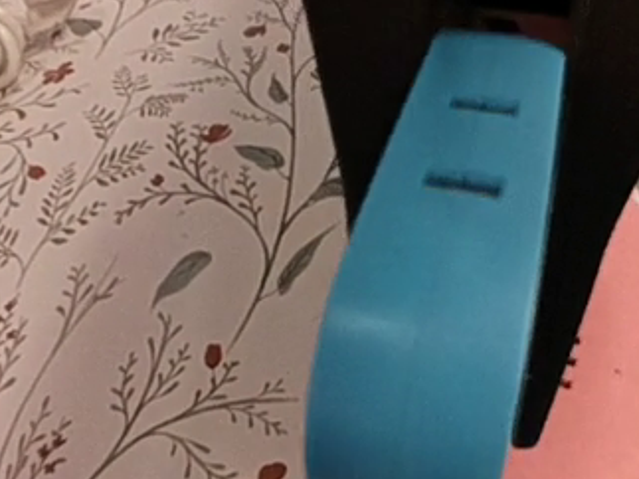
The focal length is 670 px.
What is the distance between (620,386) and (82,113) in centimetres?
25.3

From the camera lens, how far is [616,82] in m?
0.073

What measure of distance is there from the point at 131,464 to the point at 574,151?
0.148m

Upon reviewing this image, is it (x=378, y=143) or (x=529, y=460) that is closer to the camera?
(x=378, y=143)

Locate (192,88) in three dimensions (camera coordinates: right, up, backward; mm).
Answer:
(-58, 68, -297)

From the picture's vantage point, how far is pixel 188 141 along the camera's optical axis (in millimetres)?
270

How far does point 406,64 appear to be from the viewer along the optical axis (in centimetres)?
8.2

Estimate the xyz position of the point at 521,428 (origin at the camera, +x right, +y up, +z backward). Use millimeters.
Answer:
(28, -26, -88)

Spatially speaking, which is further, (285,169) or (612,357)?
(285,169)

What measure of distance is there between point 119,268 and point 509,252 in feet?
0.627

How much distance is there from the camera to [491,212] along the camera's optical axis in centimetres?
5.8

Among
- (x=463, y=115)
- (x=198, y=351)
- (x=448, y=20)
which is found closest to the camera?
(x=463, y=115)

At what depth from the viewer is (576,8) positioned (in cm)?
7.4

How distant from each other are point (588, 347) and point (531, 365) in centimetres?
7.2

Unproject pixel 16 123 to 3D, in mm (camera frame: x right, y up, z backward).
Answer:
(-146, 54, -300)

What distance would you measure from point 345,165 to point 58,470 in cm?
14.0

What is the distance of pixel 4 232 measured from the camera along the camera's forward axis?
24.8 cm

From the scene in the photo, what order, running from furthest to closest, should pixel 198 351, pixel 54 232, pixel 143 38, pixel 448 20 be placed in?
1. pixel 143 38
2. pixel 54 232
3. pixel 198 351
4. pixel 448 20

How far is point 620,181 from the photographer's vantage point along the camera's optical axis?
0.076 m

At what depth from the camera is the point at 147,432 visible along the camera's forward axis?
0.596 feet

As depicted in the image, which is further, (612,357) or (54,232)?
(54,232)

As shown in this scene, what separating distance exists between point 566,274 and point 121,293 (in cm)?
16.9

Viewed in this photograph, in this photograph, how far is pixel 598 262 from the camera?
0.079 m
